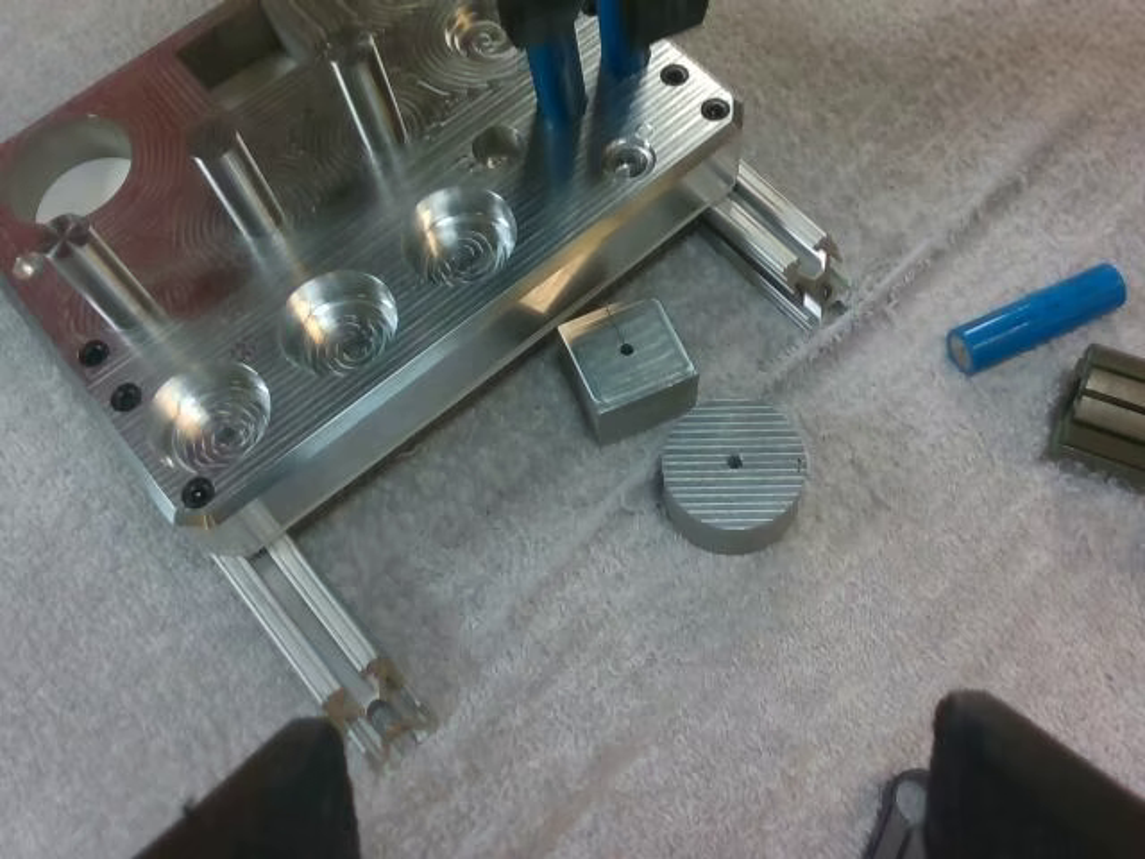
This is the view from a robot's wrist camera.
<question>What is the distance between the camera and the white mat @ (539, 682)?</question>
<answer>The camera is 0.38 m from the white mat.</answer>
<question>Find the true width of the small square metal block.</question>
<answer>I'd estimate 0.04 m.</answer>
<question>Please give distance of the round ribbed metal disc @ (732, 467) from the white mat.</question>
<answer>Straight line: 0.10 m.</answer>
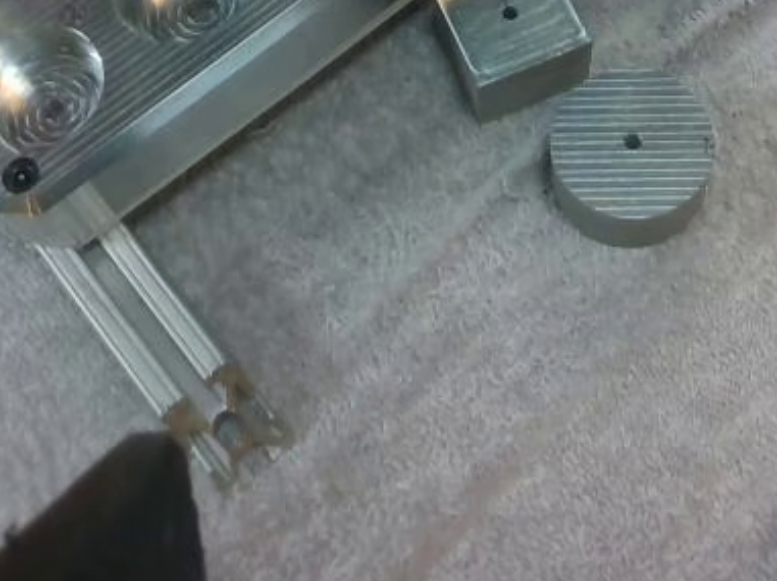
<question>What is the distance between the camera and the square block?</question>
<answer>The camera is 0.39 m from the square block.</answer>
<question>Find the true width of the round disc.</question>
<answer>I'd estimate 0.05 m.</answer>
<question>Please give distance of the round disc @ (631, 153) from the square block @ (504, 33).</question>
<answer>Straight line: 0.06 m.</answer>
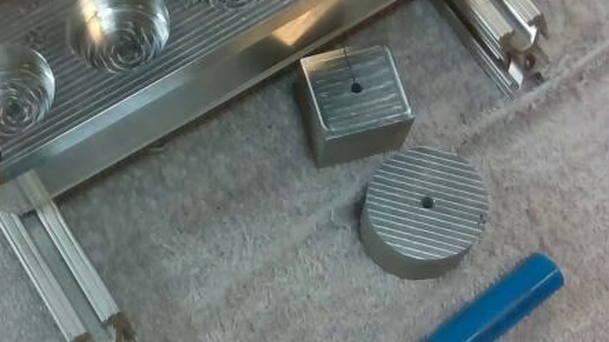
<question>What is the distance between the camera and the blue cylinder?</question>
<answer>The camera is 0.34 m from the blue cylinder.</answer>
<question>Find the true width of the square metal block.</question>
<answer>I'd estimate 0.04 m.</answer>
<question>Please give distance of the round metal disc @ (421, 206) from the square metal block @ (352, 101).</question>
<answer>Straight line: 0.05 m.</answer>
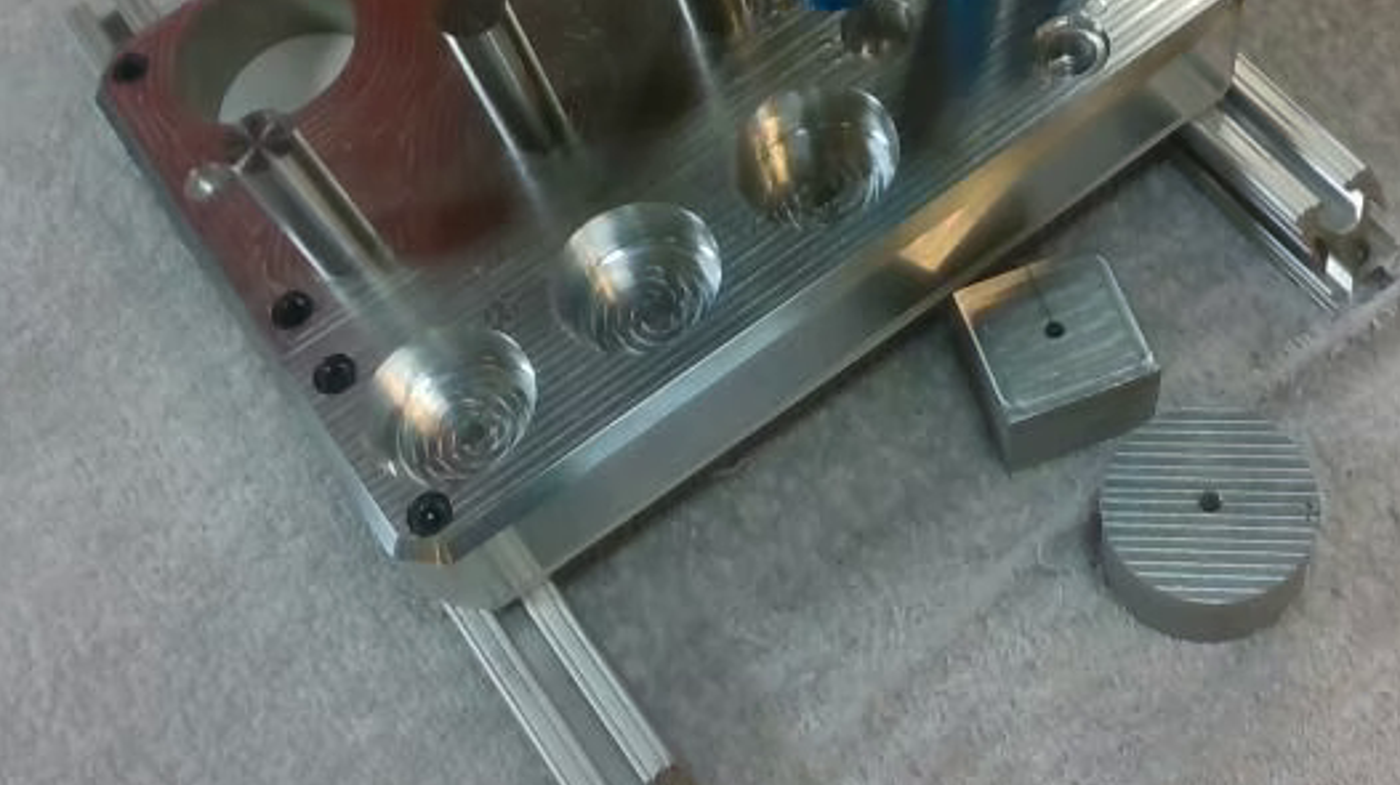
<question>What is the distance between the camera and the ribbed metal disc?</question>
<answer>The camera is 0.37 m from the ribbed metal disc.</answer>
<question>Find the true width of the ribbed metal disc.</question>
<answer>I'd estimate 0.05 m.</answer>
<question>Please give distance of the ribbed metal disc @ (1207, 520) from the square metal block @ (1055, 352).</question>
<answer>Straight line: 0.06 m.</answer>
